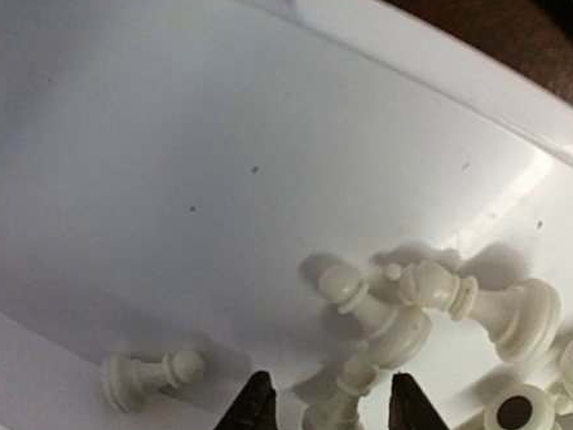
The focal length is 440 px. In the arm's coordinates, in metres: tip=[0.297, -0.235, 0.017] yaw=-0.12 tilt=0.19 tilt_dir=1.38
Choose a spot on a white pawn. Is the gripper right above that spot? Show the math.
White pawn: at (131, 381)
Where the gripper would land: (333, 392)
Error right in the image: about -0.048 m
Error up in the image: about 0.003 m
Image right, in the arm's axes = (cos(yaw), sin(yaw)) = (cos(-0.12), sin(-0.12)) = (0.993, -0.120)
Image up, in the arm's axes = (-sin(yaw), cos(yaw)) = (0.120, 0.993)
Move = error right * image right + error up * image up = -0.048 * (0.993, -0.120) + 0.003 * (0.120, 0.993) = (-0.047, 0.009) m
New position = tip + move = (0.297, -0.235) + (-0.047, 0.009) = (0.250, -0.226) m
Distance to move = sqrt((-0.047)^2 + 0.009^2) = 0.048 m
Lined up (within 0.02 m)? 0.048 >= 0.02, so no
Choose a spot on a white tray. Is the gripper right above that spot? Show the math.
White tray: at (149, 124)
Where the gripper would land: (333, 392)
Error right in the image: about -0.037 m
Error up in the image: about 0.062 m
Image right, in the arm's axes = (cos(yaw), sin(yaw)) = (cos(-0.12), sin(-0.12)) = (0.993, -0.120)
Image up, in the arm's axes = (-sin(yaw), cos(yaw)) = (0.120, 0.993)
Move = error right * image right + error up * image up = -0.037 * (0.993, -0.120) + 0.062 * (0.120, 0.993) = (-0.029, 0.066) m
New position = tip + move = (0.297, -0.235) + (-0.029, 0.066) = (0.268, -0.169) m
Distance to move = sqrt((-0.029)^2 + 0.066^2) = 0.072 m
Lined up (within 0.02 m)? 0.072 >= 0.02, so no
